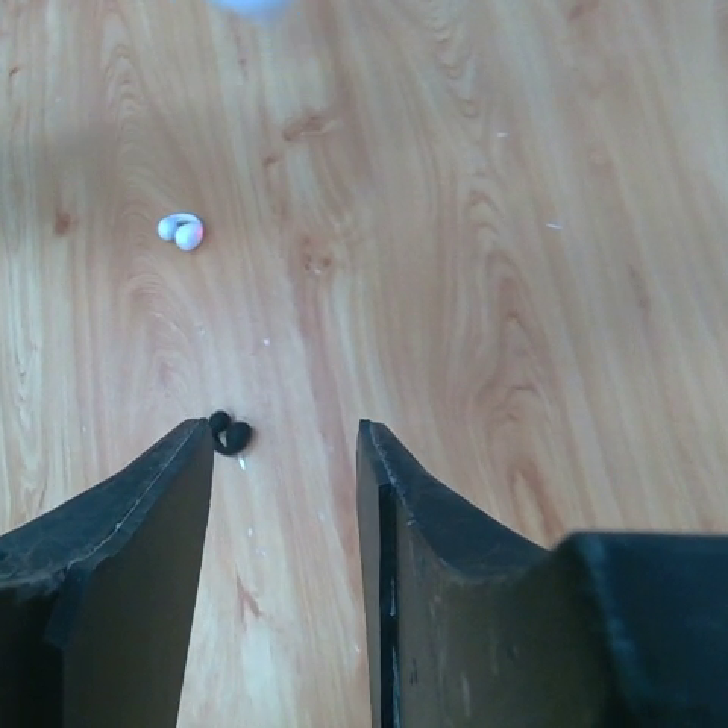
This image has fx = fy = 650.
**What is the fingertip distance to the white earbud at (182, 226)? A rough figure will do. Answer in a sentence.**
The white earbud at (182, 226) lies roughly 0.28 meters from the fingertips.

